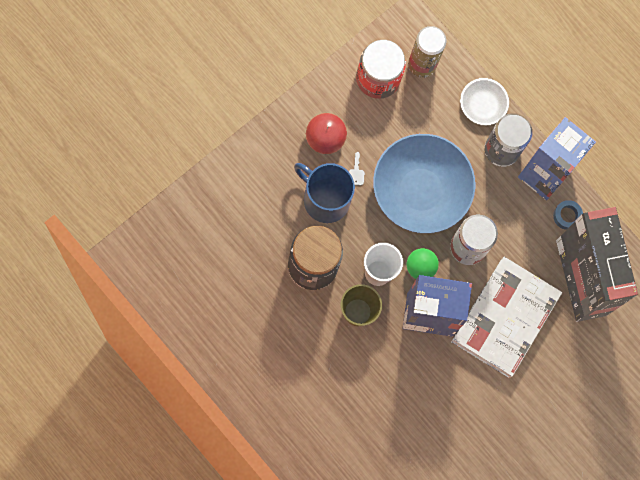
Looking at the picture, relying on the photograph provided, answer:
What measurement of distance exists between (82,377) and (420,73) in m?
1.253

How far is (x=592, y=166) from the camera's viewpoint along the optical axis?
147.19 inches

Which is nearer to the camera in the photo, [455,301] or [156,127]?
[455,301]

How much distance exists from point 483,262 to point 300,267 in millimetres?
363

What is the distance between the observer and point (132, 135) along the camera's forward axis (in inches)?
145.15

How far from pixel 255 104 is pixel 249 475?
1.409 m

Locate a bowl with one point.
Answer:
(484, 101)

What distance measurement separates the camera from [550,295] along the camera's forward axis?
2.681 m

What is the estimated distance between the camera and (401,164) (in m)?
2.735

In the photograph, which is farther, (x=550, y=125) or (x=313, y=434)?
(x=550, y=125)

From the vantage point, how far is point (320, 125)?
2.684 metres

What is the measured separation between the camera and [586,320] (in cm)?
270.5

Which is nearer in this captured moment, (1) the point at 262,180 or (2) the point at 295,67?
(1) the point at 262,180

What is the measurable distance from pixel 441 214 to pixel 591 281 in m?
0.313

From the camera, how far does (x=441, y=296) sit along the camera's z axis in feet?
8.273

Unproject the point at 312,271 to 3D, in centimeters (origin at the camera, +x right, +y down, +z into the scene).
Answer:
(-1.3, 5.3, 254.8)

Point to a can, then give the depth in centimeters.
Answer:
(473, 239), 259.9 centimeters

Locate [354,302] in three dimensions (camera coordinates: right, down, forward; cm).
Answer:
(6.1, 11.1, 268.3)

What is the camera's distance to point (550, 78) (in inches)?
148.87
